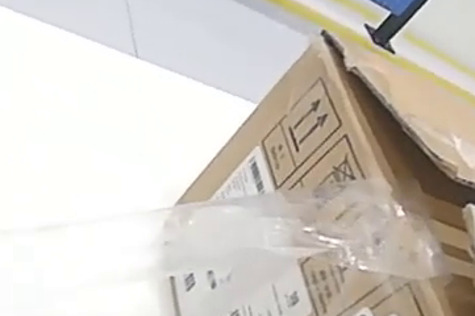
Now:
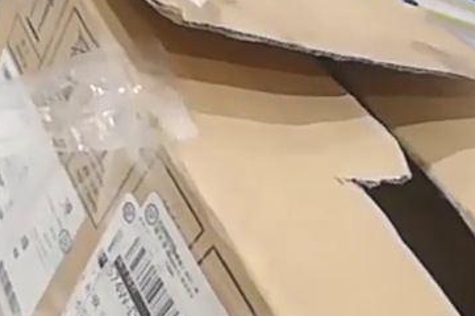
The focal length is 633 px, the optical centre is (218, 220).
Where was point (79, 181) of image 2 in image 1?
[313, 281]
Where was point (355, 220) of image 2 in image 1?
out of view
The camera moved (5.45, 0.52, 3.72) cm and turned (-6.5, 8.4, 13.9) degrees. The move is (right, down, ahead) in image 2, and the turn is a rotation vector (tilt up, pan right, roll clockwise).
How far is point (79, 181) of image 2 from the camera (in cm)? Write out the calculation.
Match in image 1: (313, 281)
Lens distortion: small
Without the rotation = (313, 281) rotated by (6.5, -8.4, -13.9) degrees = (223, 196)
Shift in x = 223 − 79 = 144 px
Pixels from centre = 223 − 218 = 5 px
Depth = (focal length × move right − pixels from centre × move ahead) ÷ shift = (633 × 5.45 − 5 × 3.72) ÷ 144 = (3449.85 − 18.6) ÷ 144 = 3431.25 ÷ 144 = 23.8 cm
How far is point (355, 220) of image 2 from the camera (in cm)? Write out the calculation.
Match in image 1: out of view, so can't triangulate
Depth ≈ 21.7 cm
